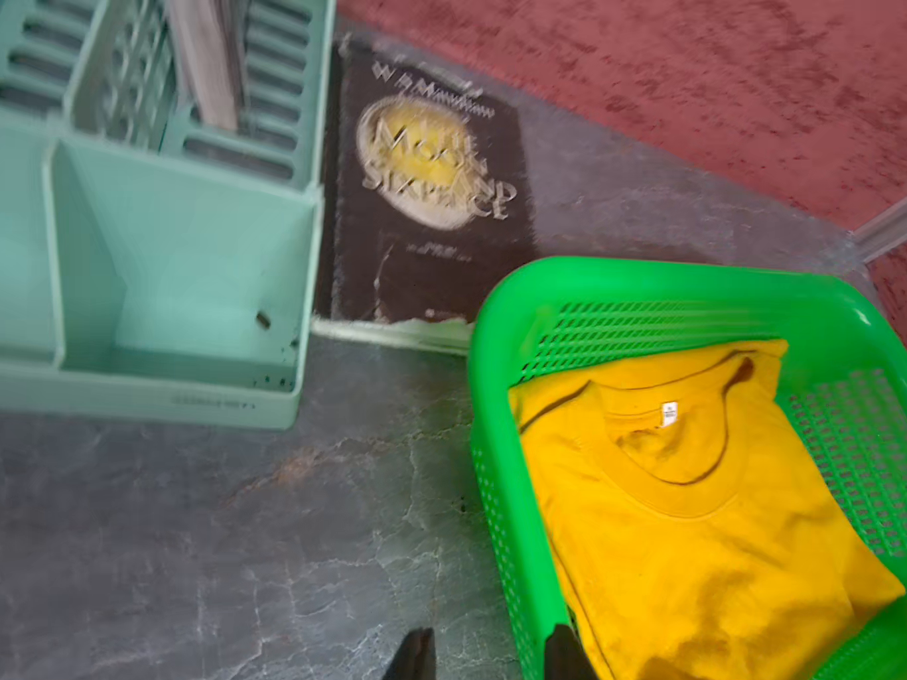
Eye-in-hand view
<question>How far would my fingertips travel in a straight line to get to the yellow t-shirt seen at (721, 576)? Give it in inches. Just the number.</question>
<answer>10.2</answer>
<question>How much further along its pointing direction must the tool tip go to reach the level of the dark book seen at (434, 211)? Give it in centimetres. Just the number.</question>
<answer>26.0</answer>
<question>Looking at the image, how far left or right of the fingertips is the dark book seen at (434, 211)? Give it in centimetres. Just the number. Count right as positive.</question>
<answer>-3.7</answer>
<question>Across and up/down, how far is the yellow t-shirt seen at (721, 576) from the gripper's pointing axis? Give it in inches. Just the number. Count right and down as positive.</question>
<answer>[6.0, 5.7]</answer>
